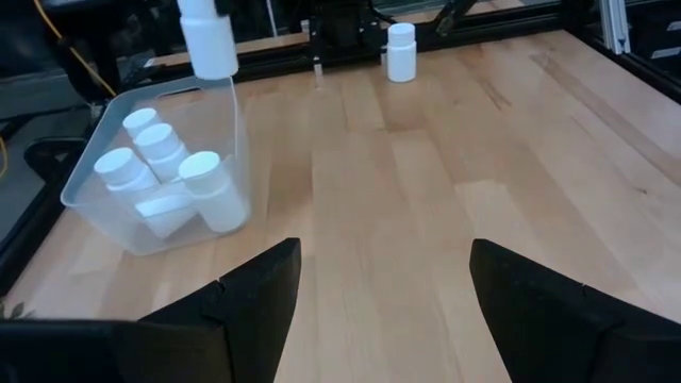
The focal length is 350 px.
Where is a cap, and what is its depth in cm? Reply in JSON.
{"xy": [119, 165], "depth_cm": 31.1}
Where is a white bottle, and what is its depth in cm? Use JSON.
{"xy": [400, 31], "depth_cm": 45.3}
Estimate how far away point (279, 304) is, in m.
0.09
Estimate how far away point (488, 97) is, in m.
0.44
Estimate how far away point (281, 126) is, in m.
0.45
